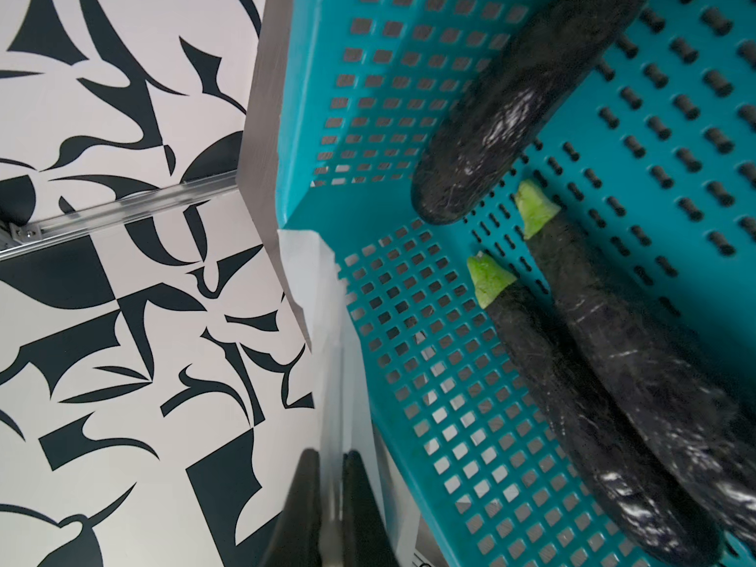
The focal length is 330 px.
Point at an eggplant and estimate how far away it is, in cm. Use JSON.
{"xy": [513, 97], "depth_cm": 13.7}
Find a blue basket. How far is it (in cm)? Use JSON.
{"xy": [716, 228], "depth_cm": 12.3}
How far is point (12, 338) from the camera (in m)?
0.557
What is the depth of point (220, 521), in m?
0.618
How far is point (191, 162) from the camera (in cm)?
61.8
